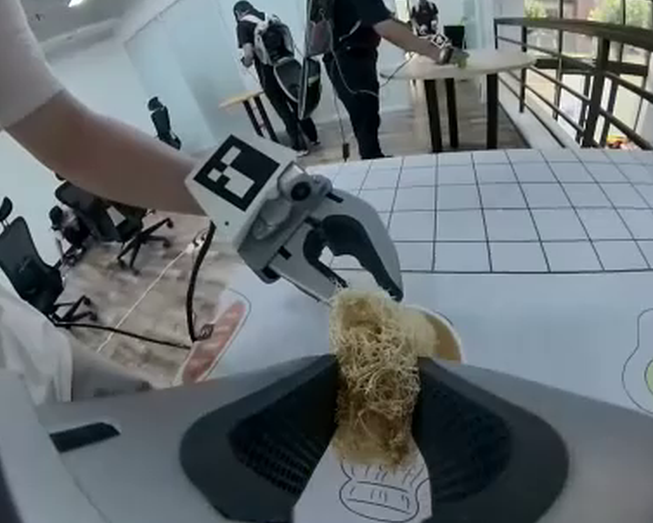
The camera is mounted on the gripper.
- the point at (212, 90) vs the point at (215, 342) depth delta: 328.2 cm.
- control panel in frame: No.
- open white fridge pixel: Can't see any open white fridge.
- pixel of the scrubber: (376, 380)
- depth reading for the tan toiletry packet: Not in frame.
